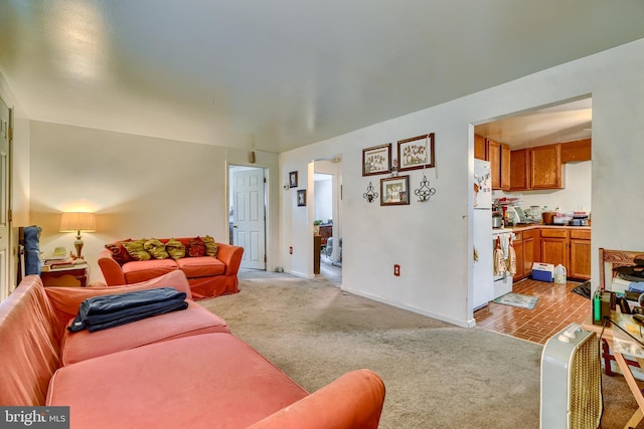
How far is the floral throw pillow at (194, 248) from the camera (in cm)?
429.3
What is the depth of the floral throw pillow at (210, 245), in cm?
441.0
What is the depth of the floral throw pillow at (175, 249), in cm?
415.6
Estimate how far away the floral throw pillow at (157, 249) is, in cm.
403.5
